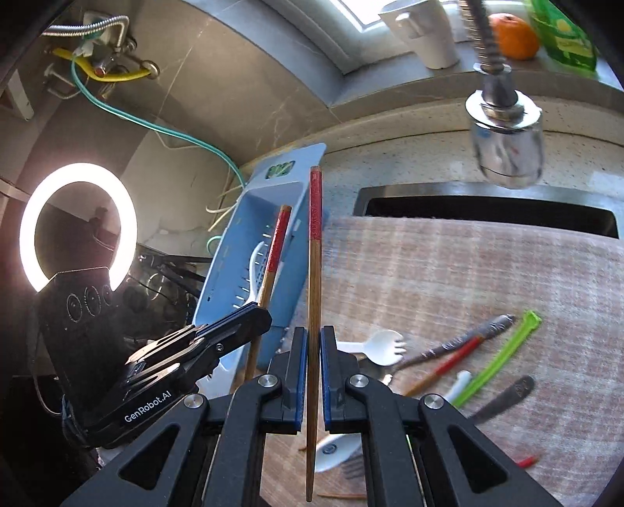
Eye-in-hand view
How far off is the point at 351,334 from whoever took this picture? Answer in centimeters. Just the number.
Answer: 23.3
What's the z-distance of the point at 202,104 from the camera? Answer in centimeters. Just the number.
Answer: 35.6
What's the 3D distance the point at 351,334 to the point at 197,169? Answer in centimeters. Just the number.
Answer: 53.5
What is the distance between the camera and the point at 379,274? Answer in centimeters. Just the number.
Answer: 23.4
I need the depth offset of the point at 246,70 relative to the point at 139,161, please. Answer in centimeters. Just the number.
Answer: -14.3
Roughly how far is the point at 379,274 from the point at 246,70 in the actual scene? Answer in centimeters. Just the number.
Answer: 35.3
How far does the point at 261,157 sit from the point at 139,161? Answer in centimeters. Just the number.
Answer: 30.0
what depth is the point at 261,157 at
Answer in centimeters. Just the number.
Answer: 51.3
